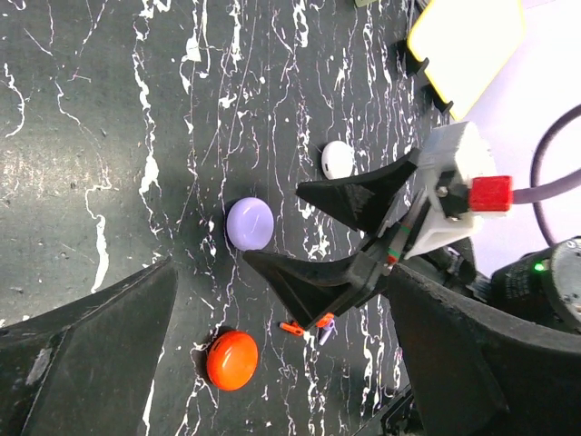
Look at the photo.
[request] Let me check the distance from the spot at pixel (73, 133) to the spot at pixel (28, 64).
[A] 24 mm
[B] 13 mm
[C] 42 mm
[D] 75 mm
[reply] C
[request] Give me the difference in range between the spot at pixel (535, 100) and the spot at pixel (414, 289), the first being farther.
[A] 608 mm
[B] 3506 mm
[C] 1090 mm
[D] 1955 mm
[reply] A
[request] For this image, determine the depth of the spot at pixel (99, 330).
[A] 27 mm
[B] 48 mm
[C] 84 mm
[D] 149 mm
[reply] C
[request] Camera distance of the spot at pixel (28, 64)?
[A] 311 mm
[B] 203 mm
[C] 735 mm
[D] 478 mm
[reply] B
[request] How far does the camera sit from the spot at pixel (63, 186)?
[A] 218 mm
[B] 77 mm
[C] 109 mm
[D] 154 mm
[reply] A
